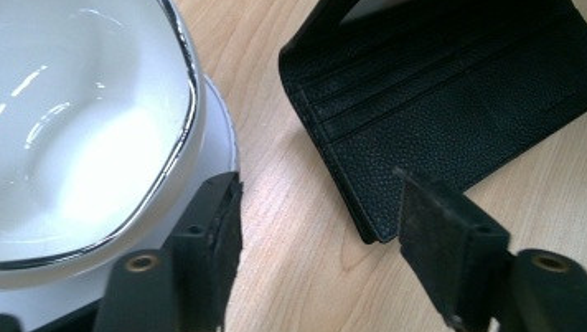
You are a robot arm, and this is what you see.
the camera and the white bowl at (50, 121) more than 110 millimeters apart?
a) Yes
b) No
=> a
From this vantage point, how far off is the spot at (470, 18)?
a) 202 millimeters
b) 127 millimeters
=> a
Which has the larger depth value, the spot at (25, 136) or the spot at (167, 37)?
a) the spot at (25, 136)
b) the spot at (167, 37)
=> a
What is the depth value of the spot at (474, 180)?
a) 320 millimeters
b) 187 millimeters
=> b
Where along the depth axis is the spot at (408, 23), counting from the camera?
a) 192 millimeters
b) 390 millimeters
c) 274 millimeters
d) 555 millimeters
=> a
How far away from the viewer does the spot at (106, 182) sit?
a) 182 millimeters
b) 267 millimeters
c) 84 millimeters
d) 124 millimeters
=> a
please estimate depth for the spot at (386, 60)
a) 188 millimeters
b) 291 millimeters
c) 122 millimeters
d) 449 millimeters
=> a
